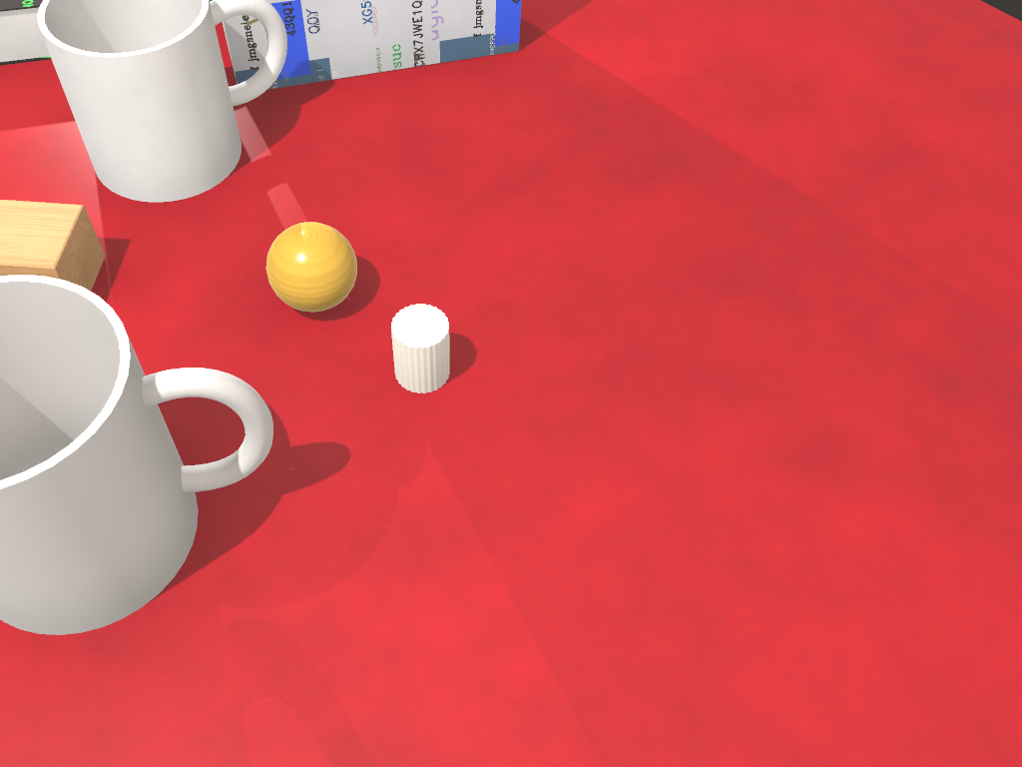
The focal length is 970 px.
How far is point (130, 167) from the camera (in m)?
0.463
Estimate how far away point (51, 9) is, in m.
0.439
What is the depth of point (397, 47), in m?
0.541
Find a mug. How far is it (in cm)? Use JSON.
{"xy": [110, 481], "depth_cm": 30.1}
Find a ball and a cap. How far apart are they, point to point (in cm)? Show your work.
Ball: pixel (311, 267), depth ~ 41.3 cm
Cap: pixel (421, 348), depth ~ 39.3 cm
Offset across the image ~ 6.0 cm
Depth offset = 41.3 - 39.3 = 2.0 cm
Total distance = sqrt(offset across the image**2 + depth offset**2) = sqrt(6.0**2 + 2.0**2) = 6.3 cm
